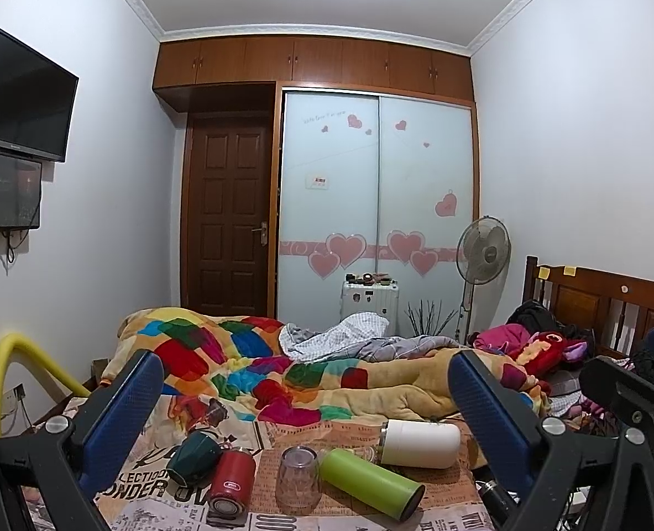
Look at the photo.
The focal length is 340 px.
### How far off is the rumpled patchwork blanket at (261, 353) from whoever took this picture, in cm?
~123.5 cm.

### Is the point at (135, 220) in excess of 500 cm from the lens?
No.

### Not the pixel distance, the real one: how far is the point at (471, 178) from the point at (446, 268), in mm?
~743 mm.

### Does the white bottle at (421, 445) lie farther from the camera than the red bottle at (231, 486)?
Yes.

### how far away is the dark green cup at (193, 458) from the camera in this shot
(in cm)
~45.0 cm.

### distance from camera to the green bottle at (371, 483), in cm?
~42.8 cm.

